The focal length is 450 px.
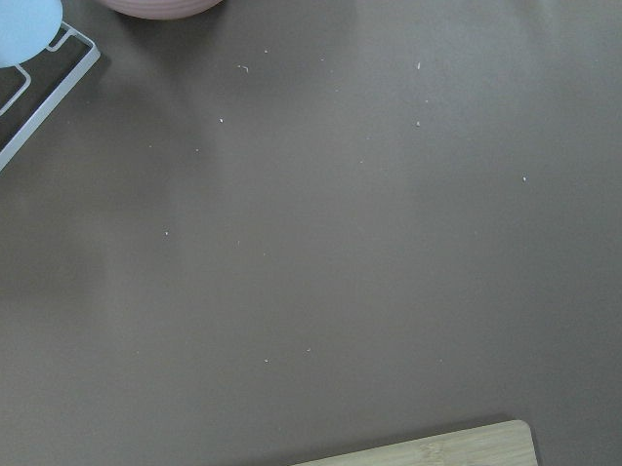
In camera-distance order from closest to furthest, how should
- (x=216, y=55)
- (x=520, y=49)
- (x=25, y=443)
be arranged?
(x=25, y=443) → (x=216, y=55) → (x=520, y=49)

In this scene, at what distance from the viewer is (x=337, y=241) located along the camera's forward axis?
1.276ft

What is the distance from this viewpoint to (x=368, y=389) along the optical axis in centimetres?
36.9

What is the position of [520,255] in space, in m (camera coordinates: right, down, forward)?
(0.188, 0.021, 0.406)

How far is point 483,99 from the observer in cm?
42.9

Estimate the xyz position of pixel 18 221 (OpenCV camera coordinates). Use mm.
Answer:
(-235, -9, 362)

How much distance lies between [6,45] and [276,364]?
293 millimetres

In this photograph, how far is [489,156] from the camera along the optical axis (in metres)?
0.419

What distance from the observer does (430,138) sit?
41.5 cm

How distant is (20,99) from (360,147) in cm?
28.9

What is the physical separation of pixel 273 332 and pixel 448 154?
224mm

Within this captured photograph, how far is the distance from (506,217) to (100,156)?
358 millimetres

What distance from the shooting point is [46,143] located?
375 millimetres

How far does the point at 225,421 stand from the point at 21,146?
0.279 meters

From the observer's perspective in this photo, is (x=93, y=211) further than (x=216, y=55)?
No

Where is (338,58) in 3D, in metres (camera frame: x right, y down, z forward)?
(0.025, -0.161, 0.419)

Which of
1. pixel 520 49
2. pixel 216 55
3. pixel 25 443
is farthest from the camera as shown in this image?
pixel 520 49

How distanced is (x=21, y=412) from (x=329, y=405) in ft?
0.765

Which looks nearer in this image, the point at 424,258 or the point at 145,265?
the point at 145,265

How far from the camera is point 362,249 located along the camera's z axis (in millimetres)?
390

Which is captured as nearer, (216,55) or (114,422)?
(114,422)

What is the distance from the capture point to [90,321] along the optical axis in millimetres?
355

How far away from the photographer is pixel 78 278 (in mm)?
360
